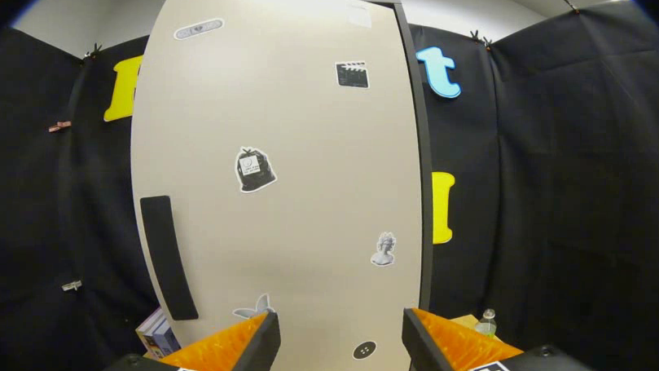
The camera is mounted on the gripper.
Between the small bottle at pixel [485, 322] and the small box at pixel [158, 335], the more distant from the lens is the small bottle.
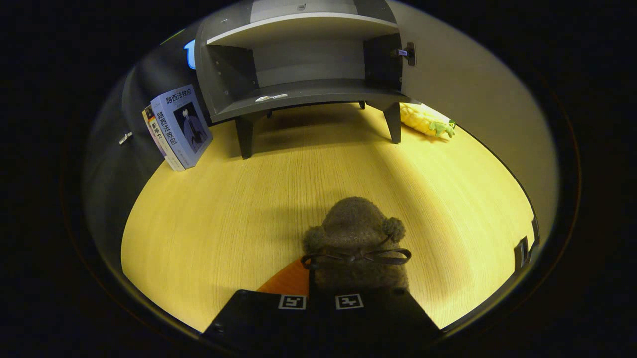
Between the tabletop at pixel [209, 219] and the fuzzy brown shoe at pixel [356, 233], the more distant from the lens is the tabletop.
